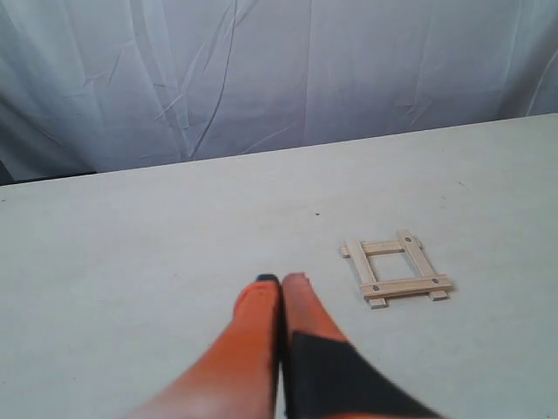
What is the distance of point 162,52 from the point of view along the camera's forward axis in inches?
30.26

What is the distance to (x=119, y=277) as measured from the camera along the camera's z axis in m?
0.531

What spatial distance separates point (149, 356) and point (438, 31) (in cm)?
77.3

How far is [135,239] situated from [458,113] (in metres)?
0.779

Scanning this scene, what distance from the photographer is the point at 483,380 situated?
0.430 metres

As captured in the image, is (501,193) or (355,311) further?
(501,193)

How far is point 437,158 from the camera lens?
782 mm

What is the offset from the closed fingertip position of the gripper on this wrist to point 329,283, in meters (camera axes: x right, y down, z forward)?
(0.062, 0.083, 0.409)

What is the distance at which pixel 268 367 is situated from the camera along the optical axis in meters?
0.073

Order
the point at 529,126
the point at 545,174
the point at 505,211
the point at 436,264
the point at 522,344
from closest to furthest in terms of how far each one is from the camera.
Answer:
the point at 522,344 < the point at 436,264 < the point at 505,211 < the point at 545,174 < the point at 529,126

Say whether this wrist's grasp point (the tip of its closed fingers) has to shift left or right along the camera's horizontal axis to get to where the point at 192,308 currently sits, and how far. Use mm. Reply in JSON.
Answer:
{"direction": "left", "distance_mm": 99}

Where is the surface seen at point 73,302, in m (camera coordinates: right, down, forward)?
(-0.234, 0.129, 0.498)

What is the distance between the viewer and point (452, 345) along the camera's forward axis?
0.461 meters

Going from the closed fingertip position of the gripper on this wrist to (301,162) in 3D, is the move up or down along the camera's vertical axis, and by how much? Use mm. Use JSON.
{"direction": "up", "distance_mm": 80}

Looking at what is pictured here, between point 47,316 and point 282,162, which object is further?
point 282,162

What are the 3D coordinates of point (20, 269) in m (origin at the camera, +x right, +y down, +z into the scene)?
(-0.318, 0.098, 0.537)

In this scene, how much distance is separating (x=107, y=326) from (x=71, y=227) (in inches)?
7.60

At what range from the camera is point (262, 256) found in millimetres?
566

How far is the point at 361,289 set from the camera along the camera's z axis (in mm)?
513

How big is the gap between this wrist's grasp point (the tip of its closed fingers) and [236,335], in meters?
0.038

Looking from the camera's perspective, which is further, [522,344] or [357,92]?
[357,92]

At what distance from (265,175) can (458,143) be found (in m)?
0.388

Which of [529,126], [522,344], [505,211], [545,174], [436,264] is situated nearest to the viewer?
[522,344]

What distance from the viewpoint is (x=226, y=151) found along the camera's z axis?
3.037 feet

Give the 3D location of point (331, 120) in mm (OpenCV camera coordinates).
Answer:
(120, -152, 941)

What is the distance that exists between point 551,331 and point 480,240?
0.493ft

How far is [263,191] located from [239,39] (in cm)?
29.4
